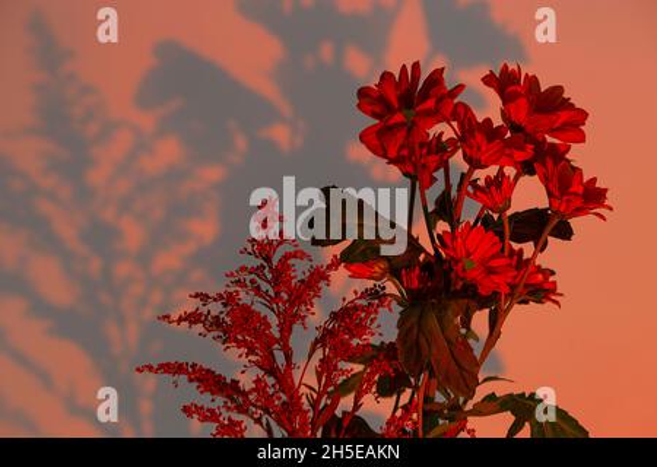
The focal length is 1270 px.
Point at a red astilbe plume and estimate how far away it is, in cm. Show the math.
Position in the image: (269, 340)
Edge pixels: (205, 419), (336, 261)
Size in the image = sqrt((336 - 205)^2 + (419 - 261)^2) = 205 px
True size ≈ 11.0 cm
Depth = focal length * true size / size in the image = 1270 * 11.0 / 205 = 68.1 cm
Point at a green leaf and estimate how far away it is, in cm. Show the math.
Position in the image: (529, 416)
Edge pixels: (476, 403), (587, 432)
Size in the image = sqrt((587 - 476)^2 + (432 - 403)^2) = 115 px
True size ≈ 6.5 cm
Depth = focal length * true size / size in the image = 1270 * 6.5 / 115 = 71.8 cm
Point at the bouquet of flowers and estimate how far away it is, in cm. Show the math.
Position in the image: (405, 278)
Edge pixels: (216, 435), (575, 107)
Size in the image = sqrt((575 - 216)^2 + (435 - 107)^2) = 486 px
True size ≈ 27.0 cm
Depth = focal length * true size / size in the image = 1270 * 27.0 / 486 = 70.6 cm
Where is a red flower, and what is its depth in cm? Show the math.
Position in the image: (536, 107)
Edge pixels: (486, 75), (584, 137)
Size in the image = sqrt((584 - 486)^2 + (137 - 75)^2) = 116 px
True size ≈ 6.5 cm
Depth = focal length * true size / size in the image = 1270 * 6.5 / 116 = 71.2 cm
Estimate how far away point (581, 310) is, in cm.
94.0
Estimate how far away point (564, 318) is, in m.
0.939
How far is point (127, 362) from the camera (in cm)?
92.3
